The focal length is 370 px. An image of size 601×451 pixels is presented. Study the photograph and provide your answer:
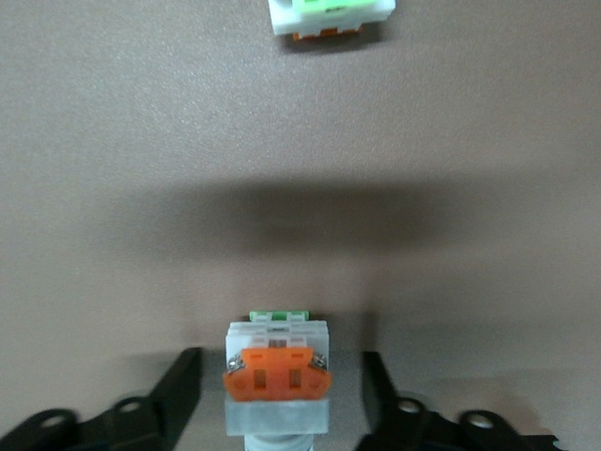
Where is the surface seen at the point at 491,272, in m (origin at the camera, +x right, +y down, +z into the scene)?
(0.077, 0.017, 0.148)

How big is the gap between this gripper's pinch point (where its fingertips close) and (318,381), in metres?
0.042

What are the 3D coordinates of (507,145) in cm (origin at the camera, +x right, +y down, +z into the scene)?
(7.7, -3.2, 13.7)

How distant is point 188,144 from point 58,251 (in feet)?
0.215

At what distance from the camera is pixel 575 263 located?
0.490ft

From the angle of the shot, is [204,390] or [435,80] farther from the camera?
[204,390]

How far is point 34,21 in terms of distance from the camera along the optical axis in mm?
120

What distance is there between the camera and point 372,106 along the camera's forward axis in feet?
0.431

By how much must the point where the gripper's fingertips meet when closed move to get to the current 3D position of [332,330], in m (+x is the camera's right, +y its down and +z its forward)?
(0.023, -0.020, -0.013)

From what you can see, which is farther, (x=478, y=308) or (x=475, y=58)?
(x=478, y=308)

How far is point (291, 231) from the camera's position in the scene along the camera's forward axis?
141 mm

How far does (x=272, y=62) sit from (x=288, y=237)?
0.207 ft

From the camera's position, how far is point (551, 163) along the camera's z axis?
0.457 feet

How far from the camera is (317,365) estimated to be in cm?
12.7

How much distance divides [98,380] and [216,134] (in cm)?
11.4

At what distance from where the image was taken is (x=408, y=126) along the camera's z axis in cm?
13.4

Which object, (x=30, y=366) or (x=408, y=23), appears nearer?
(x=408, y=23)

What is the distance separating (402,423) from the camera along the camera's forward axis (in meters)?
0.103

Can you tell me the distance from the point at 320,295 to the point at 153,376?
0.258 feet

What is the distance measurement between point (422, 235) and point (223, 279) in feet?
0.264

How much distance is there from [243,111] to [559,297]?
14.9 cm

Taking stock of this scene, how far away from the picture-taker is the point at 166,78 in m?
0.126

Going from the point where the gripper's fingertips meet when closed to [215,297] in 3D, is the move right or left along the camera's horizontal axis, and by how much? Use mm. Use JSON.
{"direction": "left", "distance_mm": 25}

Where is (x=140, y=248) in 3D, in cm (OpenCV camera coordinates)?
(-6.3, 0.7, 13.9)
